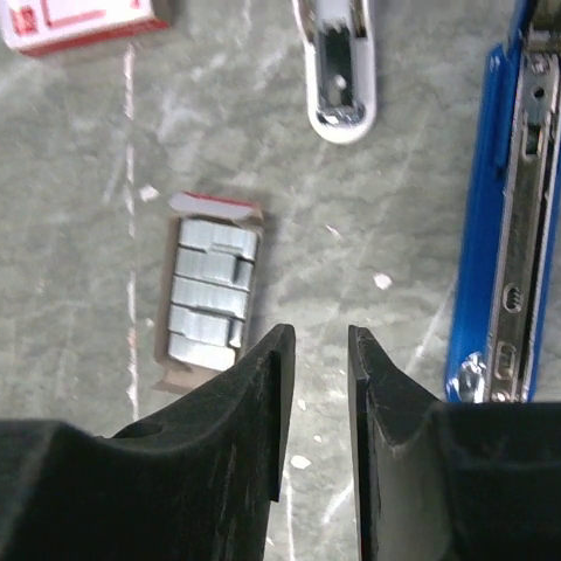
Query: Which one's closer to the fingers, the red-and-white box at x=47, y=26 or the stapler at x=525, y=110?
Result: The stapler.
